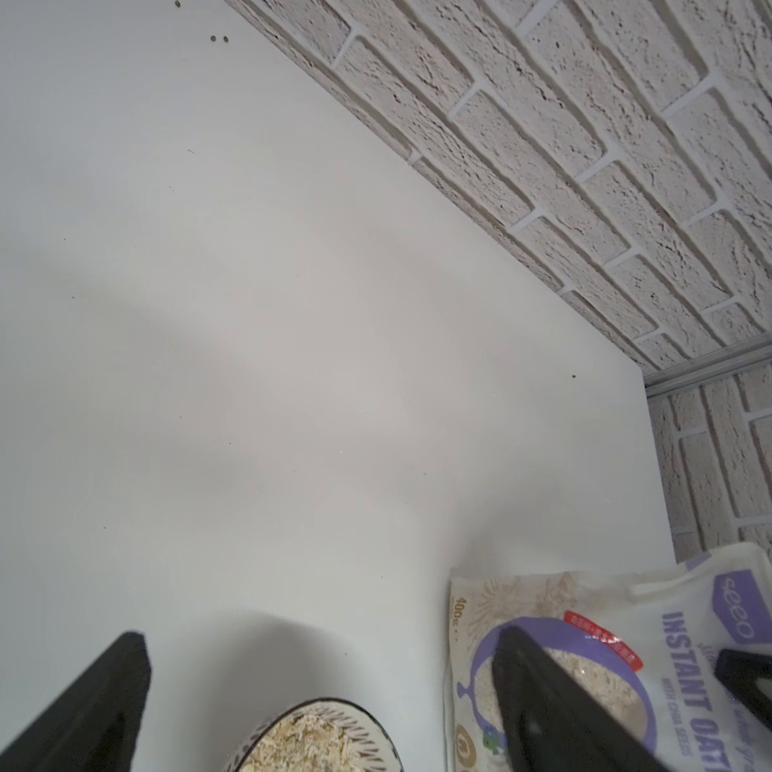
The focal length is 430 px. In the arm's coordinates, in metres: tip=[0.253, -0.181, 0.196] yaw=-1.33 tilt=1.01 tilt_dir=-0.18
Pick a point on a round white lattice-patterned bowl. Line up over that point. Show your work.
Round white lattice-patterned bowl: pixel (371, 744)
Going straight down, the gripper lands at: (141, 616)
Error right in the picture ≈ 0.119 m
Error up in the picture ≈ -0.060 m
Picture right, in the arm's axes = (cos(yaw), sin(yaw)) = (cos(-1.33), sin(-1.33)) = (0.238, -0.971)
Picture up, in the arm's axes = (-sin(yaw), cos(yaw)) = (0.971, 0.238)
Move = error right × picture right + error up × picture up = 0.119 × (0.238, -0.971) + (-0.060) × (0.971, 0.238) = (-0.030, -0.130) m
Target = tip + move = (0.253, -0.181) + (-0.030, -0.130) = (0.223, -0.311) m
Length of the move = √((-0.030)² + (-0.130)²) = 0.133 m
Lined up already (within 0.02 m)? 0.133 ≥ 0.02, so no
